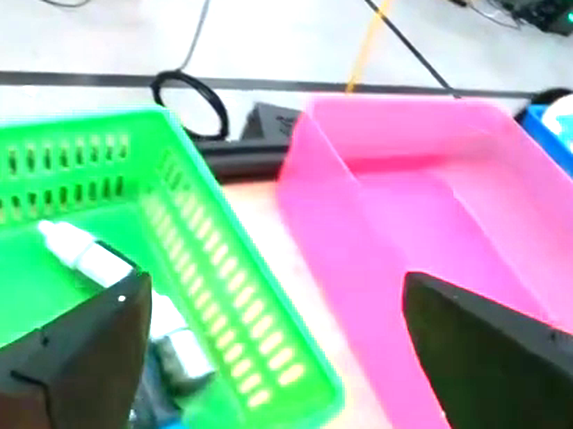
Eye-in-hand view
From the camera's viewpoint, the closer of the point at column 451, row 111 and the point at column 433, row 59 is the point at column 451, row 111.
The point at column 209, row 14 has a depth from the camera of 2.11m.
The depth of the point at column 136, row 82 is 1.60m.
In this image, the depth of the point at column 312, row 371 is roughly 0.17m.
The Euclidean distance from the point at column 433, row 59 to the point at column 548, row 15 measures 1.94m.
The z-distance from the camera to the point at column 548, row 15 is 4.08m.
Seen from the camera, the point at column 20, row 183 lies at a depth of 0.18m.
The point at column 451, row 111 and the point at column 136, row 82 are 1.50m apart.
